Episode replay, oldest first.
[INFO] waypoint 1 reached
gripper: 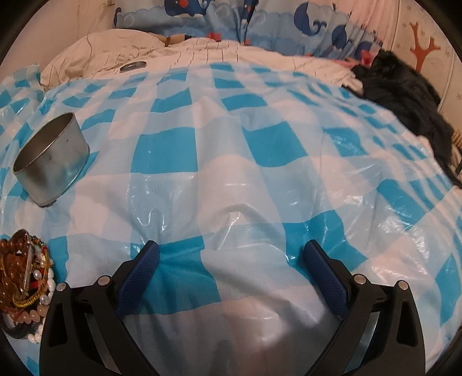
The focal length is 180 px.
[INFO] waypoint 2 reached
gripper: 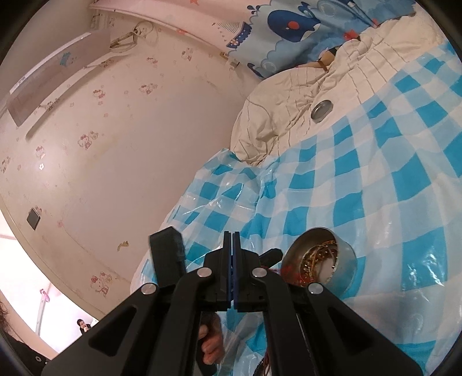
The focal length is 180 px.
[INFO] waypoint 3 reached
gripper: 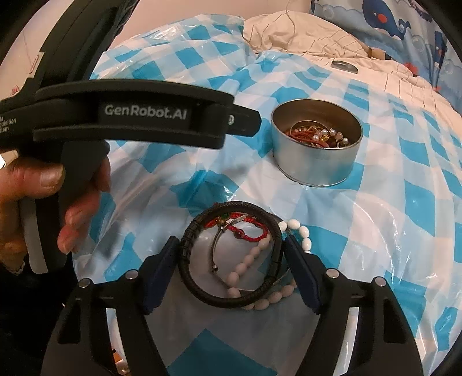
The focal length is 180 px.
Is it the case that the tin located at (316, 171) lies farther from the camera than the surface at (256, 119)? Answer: yep
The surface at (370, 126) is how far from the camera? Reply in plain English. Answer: The surface at (370, 126) sits about 19.6 cm away.
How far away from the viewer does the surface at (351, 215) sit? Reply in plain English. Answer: It's roughly 12.6 cm from the lens.
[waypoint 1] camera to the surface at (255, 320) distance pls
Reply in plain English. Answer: Maybe 6.5 cm.
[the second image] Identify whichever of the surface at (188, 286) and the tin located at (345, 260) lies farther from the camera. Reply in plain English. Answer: I'd go with the tin located at (345, 260).
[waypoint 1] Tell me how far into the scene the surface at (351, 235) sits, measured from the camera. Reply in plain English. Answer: The surface at (351, 235) sits about 11.3 cm away.
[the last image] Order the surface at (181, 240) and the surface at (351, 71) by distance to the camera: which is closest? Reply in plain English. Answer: The surface at (181, 240) is the nearer one.
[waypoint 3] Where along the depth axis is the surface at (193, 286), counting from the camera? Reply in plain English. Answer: I'd say 10.0 cm.
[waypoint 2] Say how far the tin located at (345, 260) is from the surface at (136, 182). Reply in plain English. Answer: 89.2 cm
